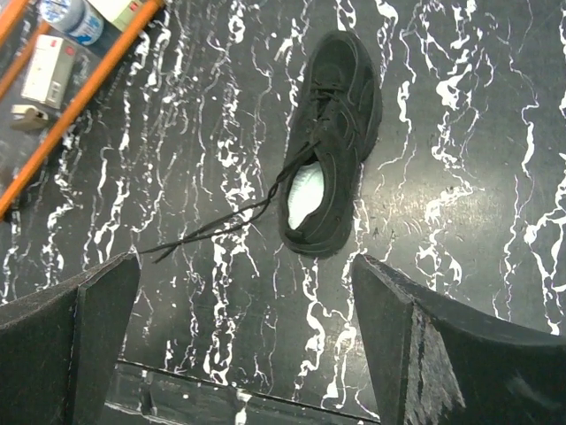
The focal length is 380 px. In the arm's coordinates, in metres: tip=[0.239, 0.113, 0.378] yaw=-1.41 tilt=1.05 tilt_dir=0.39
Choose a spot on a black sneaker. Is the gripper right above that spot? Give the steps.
Black sneaker: pixel (338, 114)
Where the gripper would land: (354, 264)
Gap right in the picture ≈ -0.003 m
Gap up in the picture ≈ 0.170 m
Picture right, in the arm's axes = (cos(yaw), sin(yaw)) = (cos(-1.41), sin(-1.41)) = (0.160, -0.987)
Picture up, in the arm's axes = (-sin(yaw), cos(yaw)) = (0.987, 0.160)
Move = gap right × picture right + gap up × picture up = -0.003 × (0.160, -0.987) + 0.170 × (0.987, 0.160) = (0.167, 0.030) m
New position = tip + move = (0.239, 0.113) + (0.167, 0.030) = (0.406, 0.143) m
Length of the move = √(0.167² + 0.030²) = 0.170 m
Lined up (within 0.02 m)? 0.170 ≥ 0.02, so no
